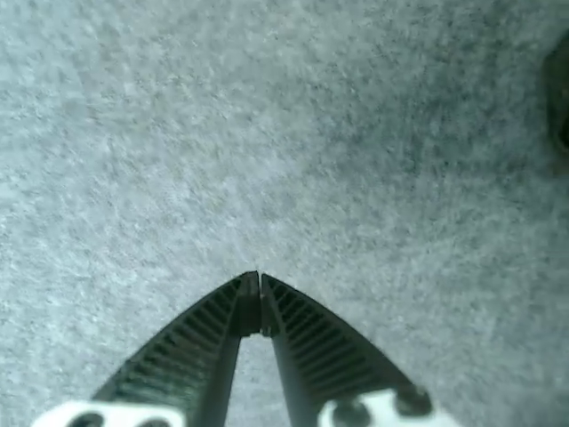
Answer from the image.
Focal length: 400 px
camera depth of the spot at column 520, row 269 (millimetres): 187
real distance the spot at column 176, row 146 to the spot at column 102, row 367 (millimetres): 134
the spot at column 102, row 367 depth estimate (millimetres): 228
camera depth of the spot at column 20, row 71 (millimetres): 197
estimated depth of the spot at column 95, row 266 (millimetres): 215
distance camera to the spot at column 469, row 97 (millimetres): 174
